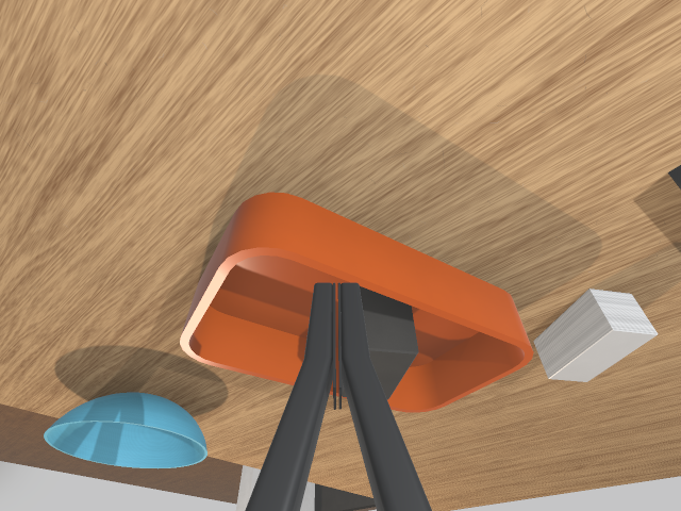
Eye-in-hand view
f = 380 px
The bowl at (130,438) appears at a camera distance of 50 cm.
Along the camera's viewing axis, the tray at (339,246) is 23 cm out.
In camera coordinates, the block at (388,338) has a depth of 26 cm.
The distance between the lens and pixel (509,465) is 68 cm.
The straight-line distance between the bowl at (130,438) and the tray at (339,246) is 46 cm.
